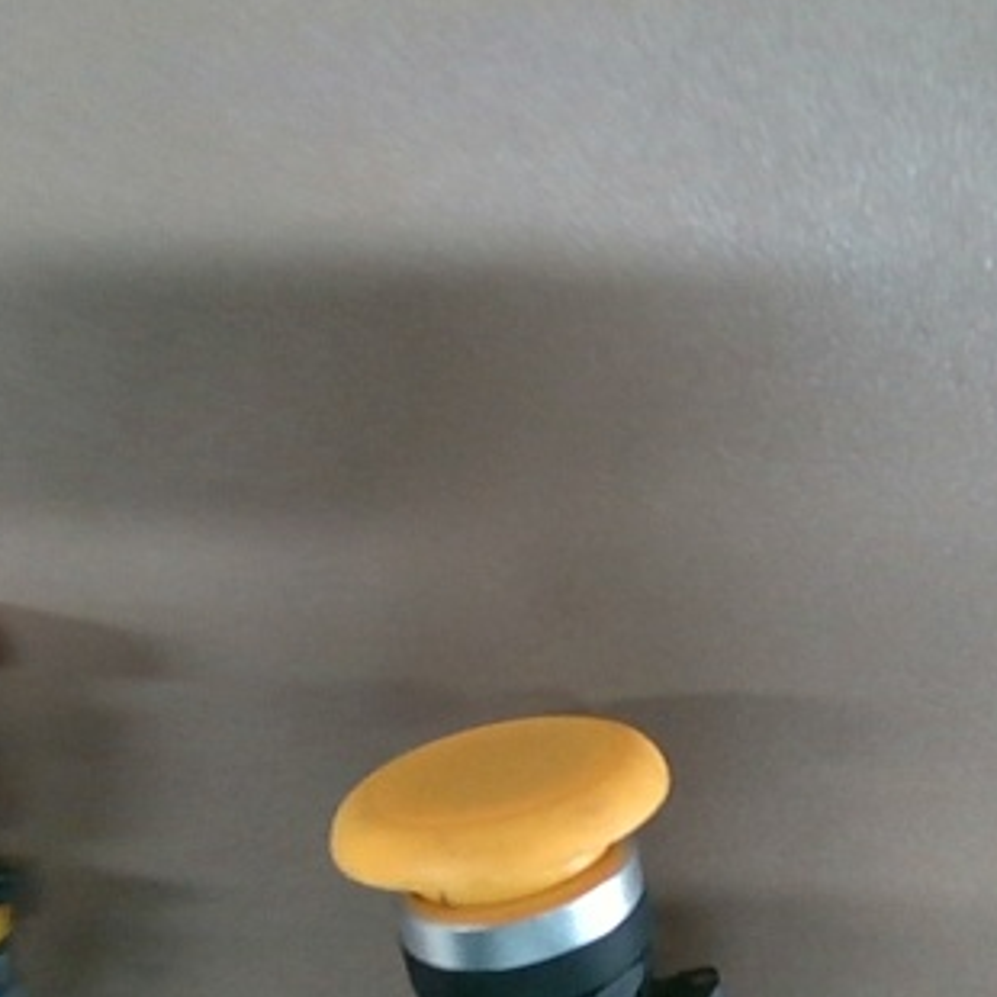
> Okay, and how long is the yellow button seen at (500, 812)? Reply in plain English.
Roughly 4.0 cm at its longest.
